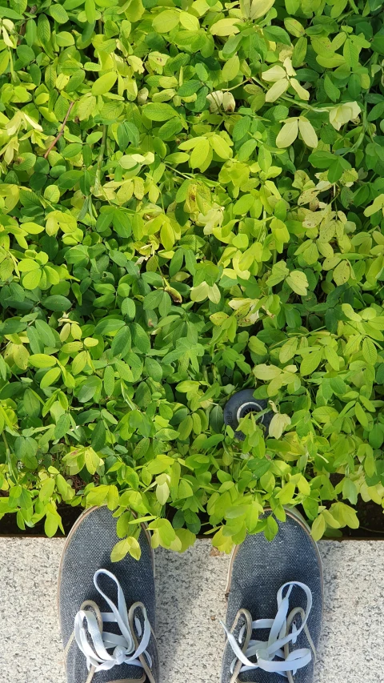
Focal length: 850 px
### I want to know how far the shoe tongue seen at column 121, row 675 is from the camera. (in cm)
I'd estimate 92.1 cm.

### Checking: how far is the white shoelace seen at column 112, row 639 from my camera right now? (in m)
It's 0.917 m away.

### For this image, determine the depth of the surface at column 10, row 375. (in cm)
Somewhere near 83.9 cm.

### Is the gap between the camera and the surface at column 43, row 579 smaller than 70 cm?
nope

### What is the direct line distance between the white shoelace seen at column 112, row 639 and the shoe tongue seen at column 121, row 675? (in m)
Roughly 0.042 m in a straight line.

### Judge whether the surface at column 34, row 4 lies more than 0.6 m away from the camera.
yep

